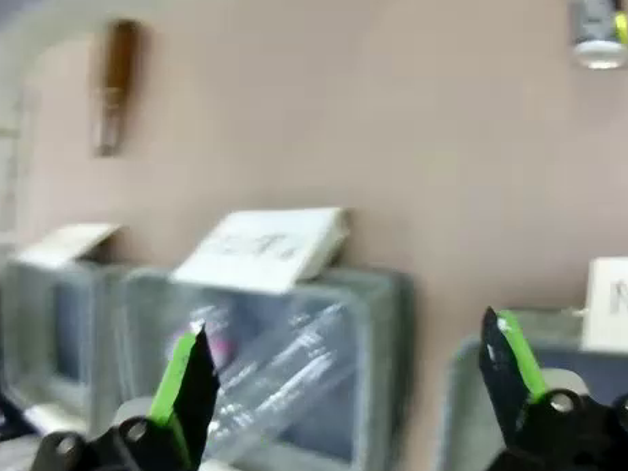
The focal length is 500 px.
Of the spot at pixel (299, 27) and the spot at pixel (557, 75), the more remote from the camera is the spot at pixel (299, 27).
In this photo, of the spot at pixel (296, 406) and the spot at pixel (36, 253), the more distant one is the spot at pixel (36, 253).
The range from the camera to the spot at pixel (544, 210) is 13.9 in.
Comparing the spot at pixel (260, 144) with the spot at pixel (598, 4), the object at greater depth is the spot at pixel (260, 144).
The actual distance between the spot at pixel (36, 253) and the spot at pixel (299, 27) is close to 17.1 in.
